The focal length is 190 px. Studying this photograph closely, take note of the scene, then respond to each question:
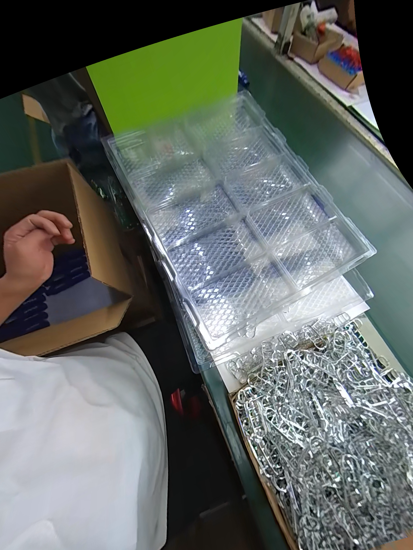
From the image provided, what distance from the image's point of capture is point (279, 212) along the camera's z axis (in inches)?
17.18

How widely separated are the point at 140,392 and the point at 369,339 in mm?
508

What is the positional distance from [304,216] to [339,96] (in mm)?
582

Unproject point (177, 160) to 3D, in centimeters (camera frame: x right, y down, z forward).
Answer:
(-7.3, -28.4, 46.2)

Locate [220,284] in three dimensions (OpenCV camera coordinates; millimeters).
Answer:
(29, 19, 381)

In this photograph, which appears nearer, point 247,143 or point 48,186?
point 247,143

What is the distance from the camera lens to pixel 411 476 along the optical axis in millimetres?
261

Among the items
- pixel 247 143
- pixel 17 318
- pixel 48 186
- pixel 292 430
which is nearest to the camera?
pixel 292 430

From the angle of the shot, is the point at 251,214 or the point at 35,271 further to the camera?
the point at 251,214

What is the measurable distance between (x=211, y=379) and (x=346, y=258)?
0.396 metres

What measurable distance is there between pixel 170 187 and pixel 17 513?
1.695 ft

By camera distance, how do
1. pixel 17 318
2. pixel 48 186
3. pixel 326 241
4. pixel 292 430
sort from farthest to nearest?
pixel 17 318, pixel 48 186, pixel 326 241, pixel 292 430

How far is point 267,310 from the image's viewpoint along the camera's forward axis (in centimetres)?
36.5

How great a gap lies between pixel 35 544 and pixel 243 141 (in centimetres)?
73.1

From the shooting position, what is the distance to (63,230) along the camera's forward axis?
342mm

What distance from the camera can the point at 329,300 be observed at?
0.426 m

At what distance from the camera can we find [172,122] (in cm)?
44.8

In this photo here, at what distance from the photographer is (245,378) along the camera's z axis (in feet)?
1.189

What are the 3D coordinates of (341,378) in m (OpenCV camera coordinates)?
(0.234, 0.180, 0.323)

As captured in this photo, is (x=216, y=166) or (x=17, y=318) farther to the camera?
(x=17, y=318)

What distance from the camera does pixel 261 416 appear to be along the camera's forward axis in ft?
0.997

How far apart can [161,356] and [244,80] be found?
98.8 centimetres

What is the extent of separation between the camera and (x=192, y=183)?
1.463ft
